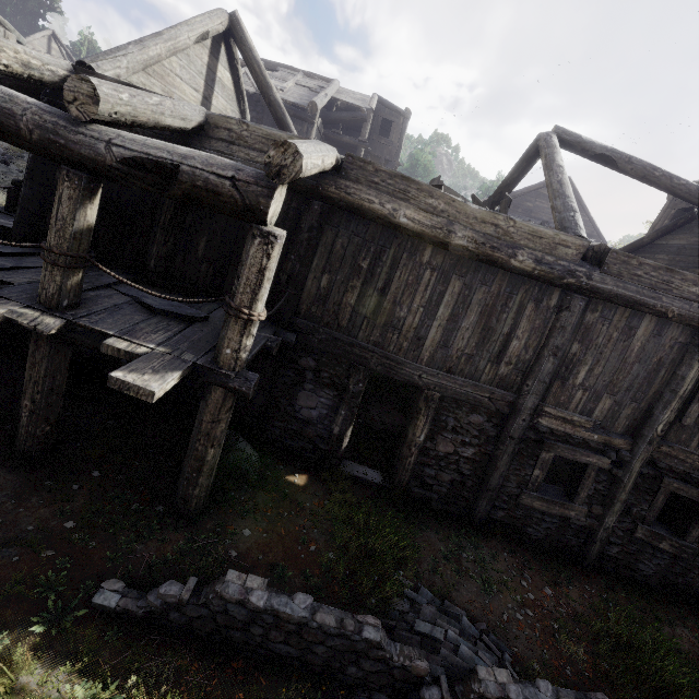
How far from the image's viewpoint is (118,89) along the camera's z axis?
3.99 meters

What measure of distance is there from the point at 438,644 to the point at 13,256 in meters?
8.38

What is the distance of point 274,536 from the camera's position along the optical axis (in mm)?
5273

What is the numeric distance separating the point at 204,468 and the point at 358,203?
4654 mm

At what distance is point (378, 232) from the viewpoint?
6.00 meters

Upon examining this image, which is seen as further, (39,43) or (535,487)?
(39,43)

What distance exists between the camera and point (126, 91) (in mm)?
4102

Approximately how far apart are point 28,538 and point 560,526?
8.74m

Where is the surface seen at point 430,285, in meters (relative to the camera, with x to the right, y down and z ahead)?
(1.44, -1.13, 6.18)

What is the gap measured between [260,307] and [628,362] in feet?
21.2

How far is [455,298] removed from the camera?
6.21m

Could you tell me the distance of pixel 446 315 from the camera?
6285 mm

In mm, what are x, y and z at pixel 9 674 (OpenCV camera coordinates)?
(-2865, 2736, 2943)

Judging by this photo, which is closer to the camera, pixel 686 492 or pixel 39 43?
pixel 686 492

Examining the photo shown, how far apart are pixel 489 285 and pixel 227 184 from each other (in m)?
4.50

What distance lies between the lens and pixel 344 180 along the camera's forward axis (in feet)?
18.8

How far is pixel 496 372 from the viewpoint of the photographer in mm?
6473

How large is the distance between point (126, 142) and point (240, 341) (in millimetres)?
2452

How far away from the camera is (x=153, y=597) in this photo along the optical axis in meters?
3.61

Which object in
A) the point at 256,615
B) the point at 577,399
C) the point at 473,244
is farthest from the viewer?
the point at 577,399

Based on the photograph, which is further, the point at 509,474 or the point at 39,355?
the point at 509,474

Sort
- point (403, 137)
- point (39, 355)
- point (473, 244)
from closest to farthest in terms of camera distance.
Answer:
point (39, 355), point (473, 244), point (403, 137)

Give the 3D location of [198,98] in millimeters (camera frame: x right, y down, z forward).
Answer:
(-4058, -6724, 9375)
